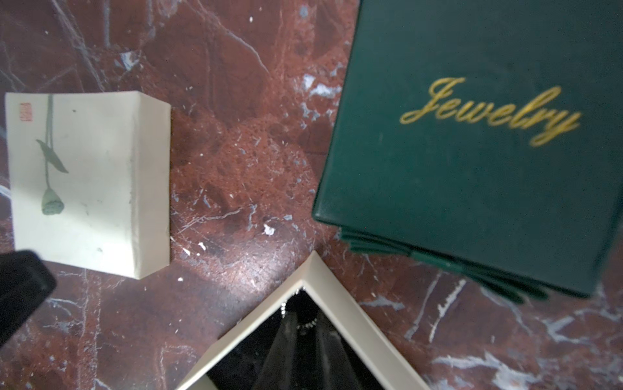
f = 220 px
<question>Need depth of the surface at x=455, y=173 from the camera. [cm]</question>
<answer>about 6.6 centimeters</answer>
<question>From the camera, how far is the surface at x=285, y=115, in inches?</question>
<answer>about 4.4 inches</answer>
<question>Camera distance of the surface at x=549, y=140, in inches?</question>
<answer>about 2.4 inches</answer>
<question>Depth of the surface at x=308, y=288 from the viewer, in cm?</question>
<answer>about 8.2 centimeters</answer>
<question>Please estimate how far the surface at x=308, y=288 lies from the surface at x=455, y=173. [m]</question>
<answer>about 0.060 meters</answer>
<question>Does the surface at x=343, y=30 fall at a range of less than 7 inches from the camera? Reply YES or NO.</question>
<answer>YES</answer>
